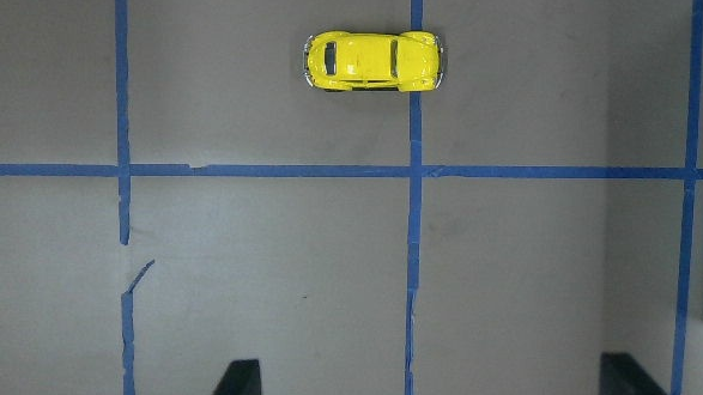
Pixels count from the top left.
tool-frame move to the car = left by 5 cm, up by 11 cm and forward by 29 cm
